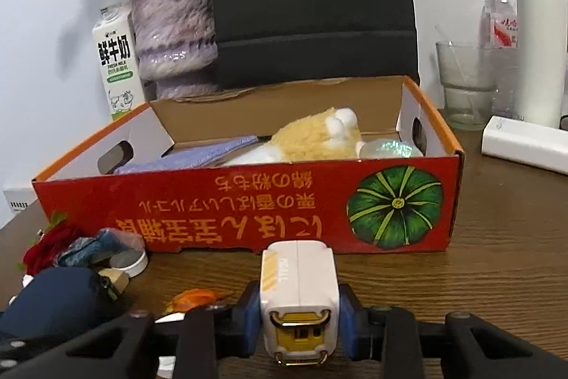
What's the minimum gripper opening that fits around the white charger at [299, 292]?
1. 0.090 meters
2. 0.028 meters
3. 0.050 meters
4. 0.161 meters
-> 2.
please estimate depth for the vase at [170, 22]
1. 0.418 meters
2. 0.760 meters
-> 1.
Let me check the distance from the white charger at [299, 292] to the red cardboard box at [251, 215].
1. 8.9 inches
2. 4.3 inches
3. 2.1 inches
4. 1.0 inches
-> 2.
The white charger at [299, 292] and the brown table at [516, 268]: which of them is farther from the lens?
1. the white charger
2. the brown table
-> 2.
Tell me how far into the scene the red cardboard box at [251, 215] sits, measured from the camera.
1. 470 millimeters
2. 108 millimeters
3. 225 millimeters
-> 3.
